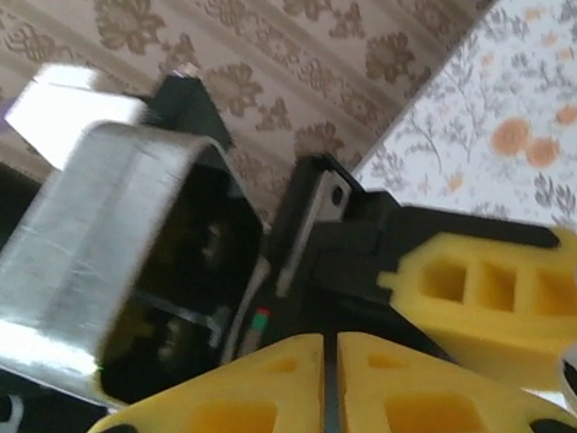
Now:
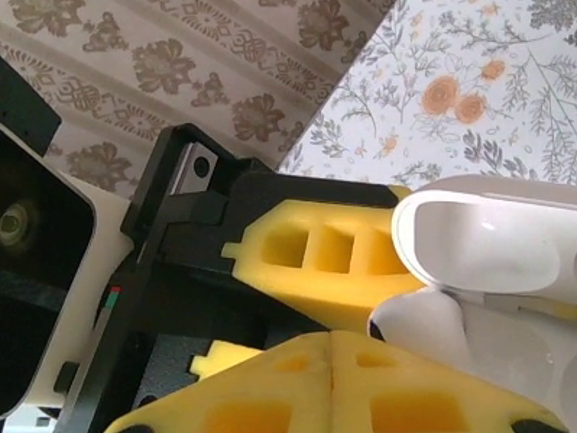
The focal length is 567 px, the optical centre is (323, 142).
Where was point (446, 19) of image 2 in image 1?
[518, 60]
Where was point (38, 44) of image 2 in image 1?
[118, 61]
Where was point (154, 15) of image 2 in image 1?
[228, 39]
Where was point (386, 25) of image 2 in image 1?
[455, 62]
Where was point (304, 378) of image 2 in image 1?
on the gripper
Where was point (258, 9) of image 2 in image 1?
[327, 39]
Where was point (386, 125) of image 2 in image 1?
[452, 162]
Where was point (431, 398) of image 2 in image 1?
on the gripper
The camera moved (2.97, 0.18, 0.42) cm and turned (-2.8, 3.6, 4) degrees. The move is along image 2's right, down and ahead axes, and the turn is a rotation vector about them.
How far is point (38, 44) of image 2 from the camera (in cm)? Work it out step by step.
Same point in image 1: (118, 61)
Lens distortion: small
Without the rotation = (118, 61) rotated by (2.8, -3.6, -4) degrees = (69, 46)
Parallax in x = 69 − 38 = 31 px
Pixels from centre = 69 − 323 = -254 px
Depth = (focal length × move right − pixels from centre × move ahead) / parallax = (567 × 2.97 − (-254) × 0.42) / 31 = (1683.99 − (-106.68)) / 31 = 1790.67 / 31 = 57.8 cm
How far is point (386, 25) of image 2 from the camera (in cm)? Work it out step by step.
Same point in image 1: (455, 62)
Lens distortion: small
Without the rotation = (455, 62) rotated by (2.8, -3.6, -4) degrees = (412, 27)
Parallax in x = 412 − 386 = 26 px
Pixels from centre = 412 − 323 = 89 px
Depth = (focal length × move right − pixels from centre × move ahead) / parallax = (567 × 2.97 − 89 × 0.42) / 26 = (1683.99 − 37.38) / 26 = 1646.61 / 26 = 63.3 cm
